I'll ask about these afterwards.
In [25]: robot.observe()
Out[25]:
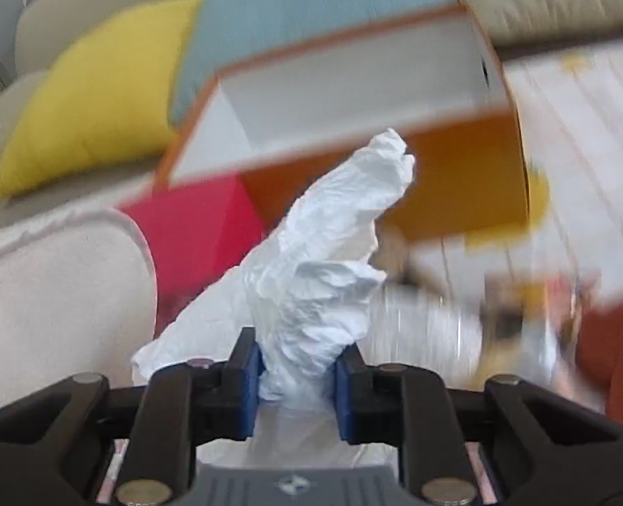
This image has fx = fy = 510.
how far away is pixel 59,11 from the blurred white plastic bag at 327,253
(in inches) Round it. It's about 59 inches.
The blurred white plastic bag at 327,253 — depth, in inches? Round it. Maybe 5 inches.
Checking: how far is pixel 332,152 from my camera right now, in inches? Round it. It's 14 inches away.
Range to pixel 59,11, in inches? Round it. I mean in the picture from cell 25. Close to 49 inches.
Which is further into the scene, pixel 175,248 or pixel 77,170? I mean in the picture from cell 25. Pixel 77,170.
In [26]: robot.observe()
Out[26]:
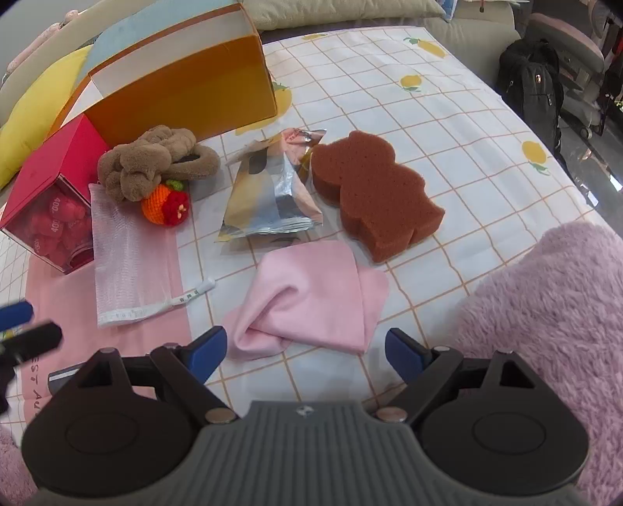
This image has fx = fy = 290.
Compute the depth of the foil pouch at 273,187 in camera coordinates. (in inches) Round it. 8 inches, roughly.
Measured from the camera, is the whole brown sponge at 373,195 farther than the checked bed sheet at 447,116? No.
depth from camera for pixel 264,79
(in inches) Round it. Depth: 11 inches.
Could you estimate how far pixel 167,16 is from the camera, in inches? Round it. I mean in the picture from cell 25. The camera is 33 inches from pixel 167,16.
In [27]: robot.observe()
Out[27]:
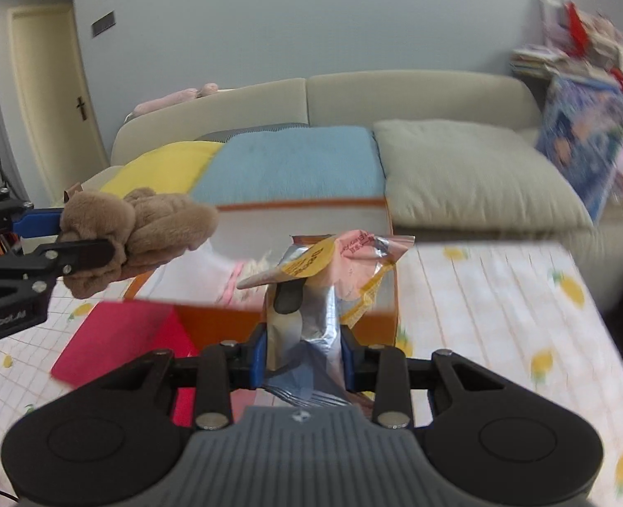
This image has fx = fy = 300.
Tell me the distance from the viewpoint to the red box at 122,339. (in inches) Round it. It's roughly 10 inches from the lens.
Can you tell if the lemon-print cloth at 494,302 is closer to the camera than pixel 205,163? Yes.
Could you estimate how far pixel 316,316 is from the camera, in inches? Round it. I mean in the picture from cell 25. The depth is 5 inches.
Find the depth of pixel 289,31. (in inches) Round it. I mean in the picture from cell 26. I'd estimate 17 inches.
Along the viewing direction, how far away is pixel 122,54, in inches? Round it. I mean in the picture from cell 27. Approximately 44 inches.
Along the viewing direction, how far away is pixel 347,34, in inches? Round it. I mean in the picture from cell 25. Depth: 20 inches.
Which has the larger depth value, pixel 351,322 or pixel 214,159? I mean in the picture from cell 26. It would be pixel 214,159.
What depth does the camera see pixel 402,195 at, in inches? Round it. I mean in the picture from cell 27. Roughly 19 inches from the viewpoint.
